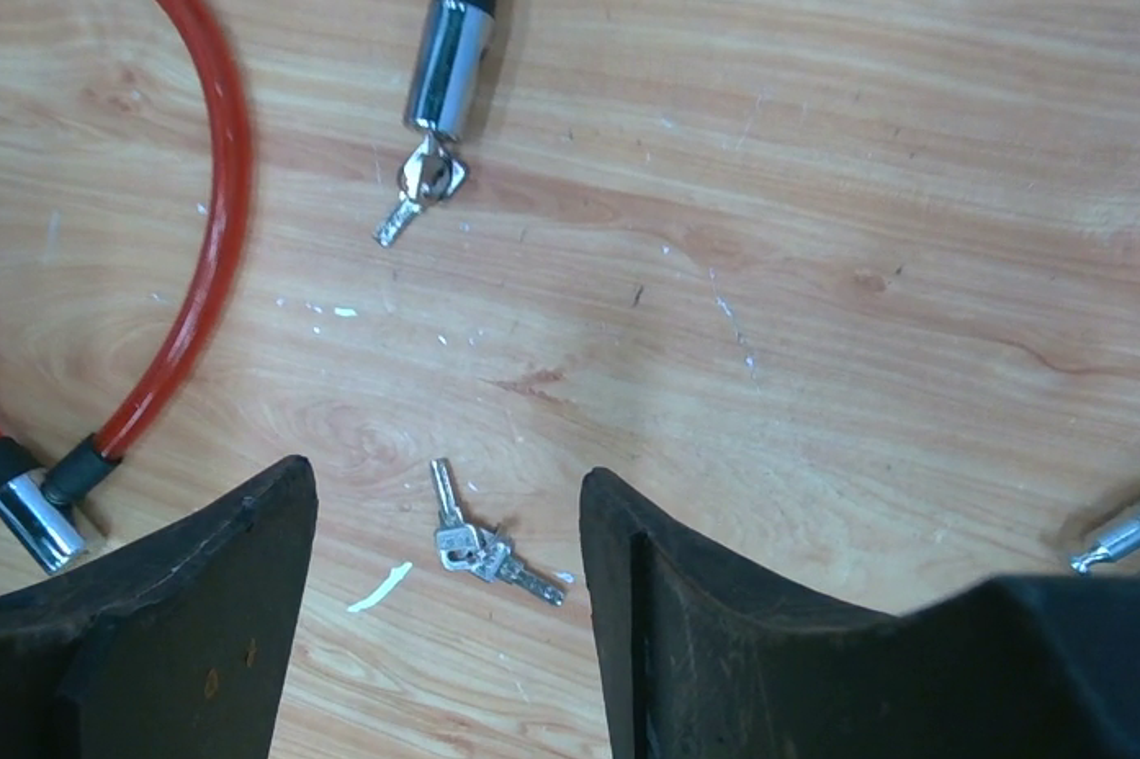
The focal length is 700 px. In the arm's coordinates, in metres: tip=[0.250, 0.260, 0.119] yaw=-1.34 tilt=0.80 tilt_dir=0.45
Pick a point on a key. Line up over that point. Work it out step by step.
Key: at (501, 565)
Spot straight below the gripper: (522, 410)
Gap right in the image: about -0.007 m
Gap up in the image: about -0.056 m
Image right, in the arm's axes = (cos(yaw), sin(yaw)) = (cos(-1.34), sin(-1.34)) = (0.229, -0.973)
Image up, in the arm's axes = (-sin(yaw), cos(yaw)) = (0.973, 0.229)
Move = gap right * image right + gap up * image up = -0.007 * (0.229, -0.973) + (-0.056) * (0.973, 0.229) = (-0.056, -0.006) m
Target = tip + move = (0.250, 0.260) + (-0.056, -0.006) = (0.194, 0.254) m
Distance to move = sqrt((-0.056)^2 + (-0.006)^2) = 0.056 m
Already lined up (within 0.02 m)? 0.056 >= 0.02, so no
